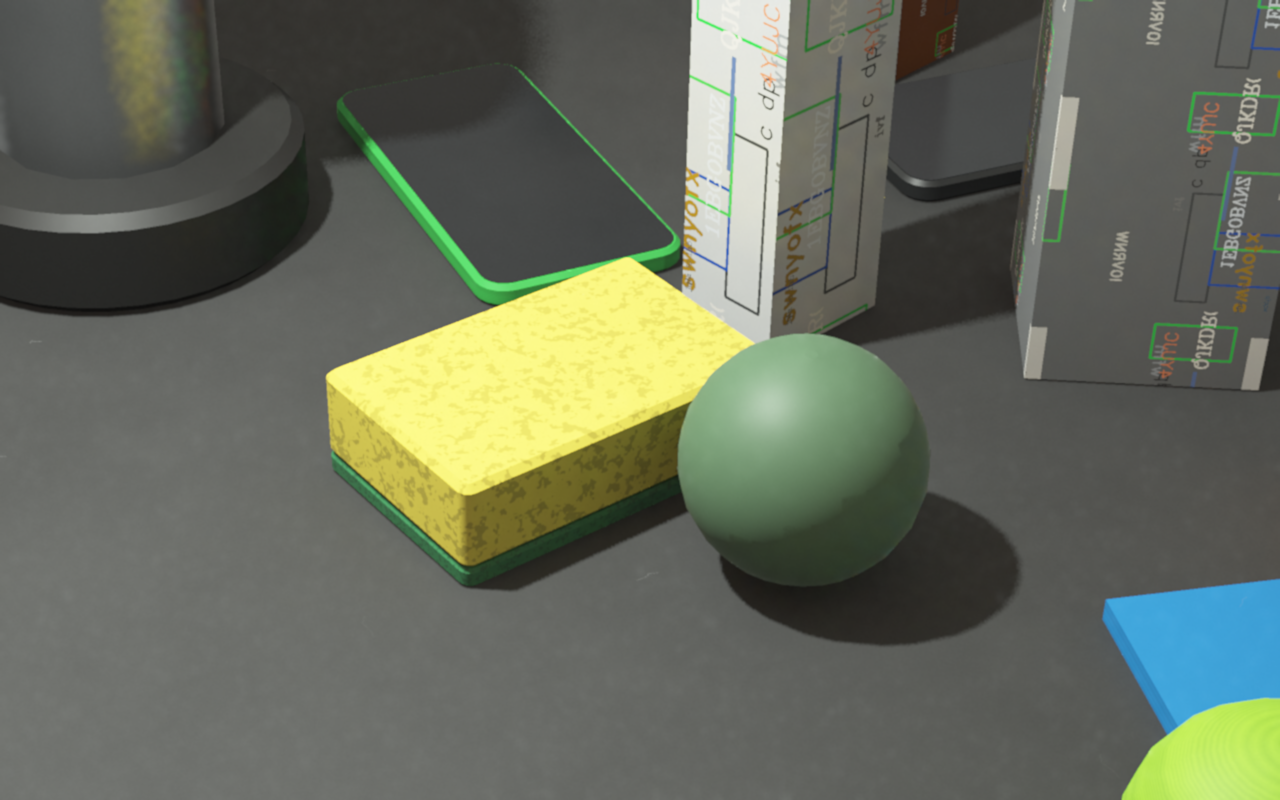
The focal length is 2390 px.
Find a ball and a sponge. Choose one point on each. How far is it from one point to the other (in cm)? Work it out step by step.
Ball: at (804, 460), depth ≈ 59.9 cm
Sponge: at (528, 417), depth ≈ 64.6 cm
Gap across the image ≈ 7.2 cm
Depth gap = 64.6 - 59.9 = 4.7 cm
Straight-line distance = √(gap across the image² + depth gap²) = √(7.2² + 4.7²) = 8.6 cm
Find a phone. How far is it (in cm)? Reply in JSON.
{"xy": [503, 181], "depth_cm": 80.4}
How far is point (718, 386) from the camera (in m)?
0.618
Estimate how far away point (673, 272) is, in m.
0.774
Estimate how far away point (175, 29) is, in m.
0.732
